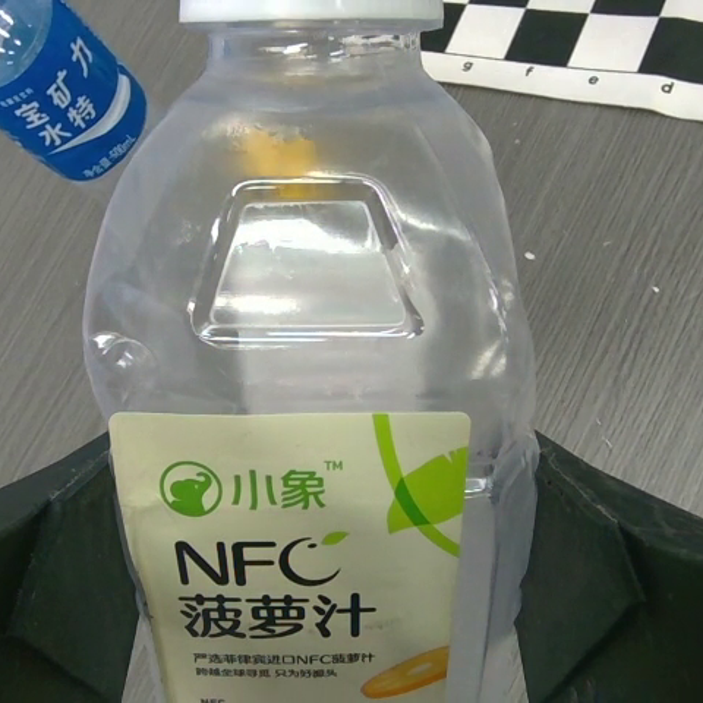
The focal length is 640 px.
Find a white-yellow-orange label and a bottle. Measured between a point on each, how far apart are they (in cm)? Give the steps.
White-yellow-orange label: at (292, 511), depth: about 9.1 cm
Bottle: at (308, 336), depth: about 8.4 cm
Offset in the image plane: about 2.5 cm
Depth offset = 9.1 - 8.4 = 0.7 cm
Distance = sqrt(offset in the image plane^2 + depth offset^2) = sqrt(2.5^2 + 0.7^2) = 2.6 cm
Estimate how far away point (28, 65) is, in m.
0.261
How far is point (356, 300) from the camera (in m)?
0.084
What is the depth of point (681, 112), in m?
0.320
